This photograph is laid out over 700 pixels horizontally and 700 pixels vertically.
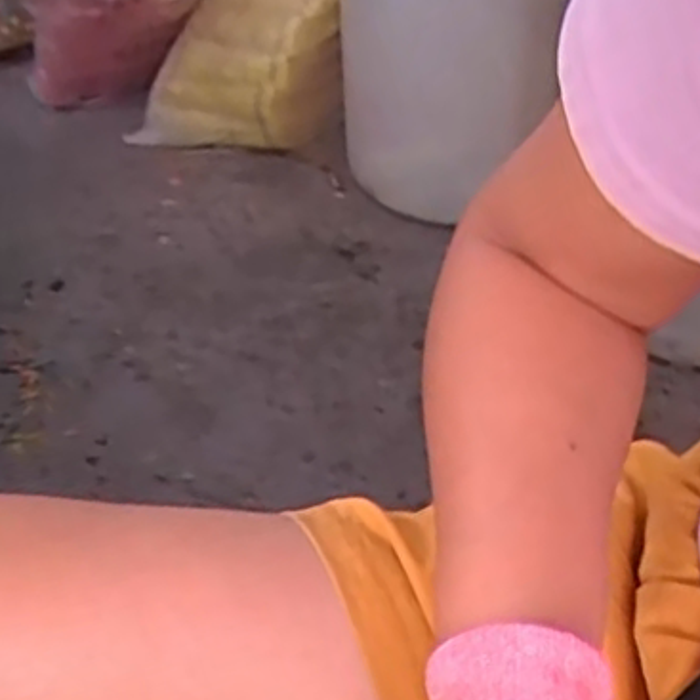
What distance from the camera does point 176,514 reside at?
0.43m

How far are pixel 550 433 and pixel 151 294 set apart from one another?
3.533ft

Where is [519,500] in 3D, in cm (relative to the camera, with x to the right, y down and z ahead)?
(4.9, 4.4, 31.8)

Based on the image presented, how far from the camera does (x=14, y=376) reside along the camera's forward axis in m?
1.24

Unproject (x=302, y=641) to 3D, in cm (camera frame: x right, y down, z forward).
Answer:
(-1.8, 10.9, 40.2)

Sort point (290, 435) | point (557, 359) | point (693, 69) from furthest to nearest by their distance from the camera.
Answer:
1. point (290, 435)
2. point (557, 359)
3. point (693, 69)

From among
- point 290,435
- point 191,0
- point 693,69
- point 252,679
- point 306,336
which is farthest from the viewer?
point 191,0

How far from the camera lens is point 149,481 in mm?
1128

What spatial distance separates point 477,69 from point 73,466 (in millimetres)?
629

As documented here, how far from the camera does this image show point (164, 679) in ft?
1.27

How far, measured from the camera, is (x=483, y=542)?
308 millimetres

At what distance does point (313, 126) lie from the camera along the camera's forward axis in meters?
1.52

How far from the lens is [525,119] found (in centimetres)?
129.6

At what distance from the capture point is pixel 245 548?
42.0 centimetres

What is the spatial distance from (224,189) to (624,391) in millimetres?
1183

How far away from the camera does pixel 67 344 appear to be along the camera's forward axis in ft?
4.20

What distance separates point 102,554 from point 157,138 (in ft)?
3.92

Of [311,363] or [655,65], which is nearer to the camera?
[655,65]

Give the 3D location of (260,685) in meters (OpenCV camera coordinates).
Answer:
(-0.033, 0.125, 0.396)

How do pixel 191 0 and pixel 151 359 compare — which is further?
pixel 191 0

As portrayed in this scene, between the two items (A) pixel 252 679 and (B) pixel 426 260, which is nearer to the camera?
(A) pixel 252 679

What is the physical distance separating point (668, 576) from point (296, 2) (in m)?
1.13

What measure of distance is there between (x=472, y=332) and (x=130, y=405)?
0.91 m
